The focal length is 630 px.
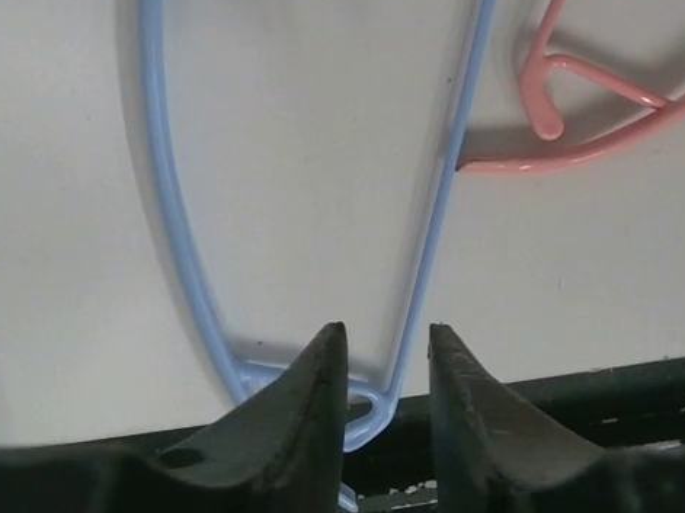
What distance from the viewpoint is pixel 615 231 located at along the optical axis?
241 mm

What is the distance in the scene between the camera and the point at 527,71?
8.55 inches

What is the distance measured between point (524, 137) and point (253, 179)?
99 mm

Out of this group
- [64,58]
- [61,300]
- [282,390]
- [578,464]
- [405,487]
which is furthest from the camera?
[405,487]

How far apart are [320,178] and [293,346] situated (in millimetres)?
65

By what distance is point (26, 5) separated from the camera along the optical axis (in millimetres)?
200

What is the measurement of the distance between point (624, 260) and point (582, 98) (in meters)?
0.069

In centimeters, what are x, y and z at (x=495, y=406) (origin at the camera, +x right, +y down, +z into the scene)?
(2.3, 2.2, 9.2)

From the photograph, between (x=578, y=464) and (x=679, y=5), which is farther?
(x=679, y=5)

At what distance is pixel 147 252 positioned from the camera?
22.4 centimetres

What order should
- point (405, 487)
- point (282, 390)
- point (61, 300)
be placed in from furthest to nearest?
point (405, 487)
point (61, 300)
point (282, 390)

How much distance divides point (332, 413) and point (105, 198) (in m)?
0.139

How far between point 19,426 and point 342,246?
0.447ft

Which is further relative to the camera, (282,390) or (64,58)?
(64,58)

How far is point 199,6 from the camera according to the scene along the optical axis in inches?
8.04

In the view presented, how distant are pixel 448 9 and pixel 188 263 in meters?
0.126

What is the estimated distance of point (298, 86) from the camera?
214 millimetres

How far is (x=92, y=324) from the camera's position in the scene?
0.230 m

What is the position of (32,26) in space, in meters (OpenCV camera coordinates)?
(-0.096, -0.071, 0.202)

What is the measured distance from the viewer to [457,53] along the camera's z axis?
0.215 m

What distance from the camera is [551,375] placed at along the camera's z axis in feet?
0.840

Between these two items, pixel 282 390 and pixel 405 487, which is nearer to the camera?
pixel 282 390

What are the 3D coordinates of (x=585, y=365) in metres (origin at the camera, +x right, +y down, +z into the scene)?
(0.103, 0.046, 0.257)
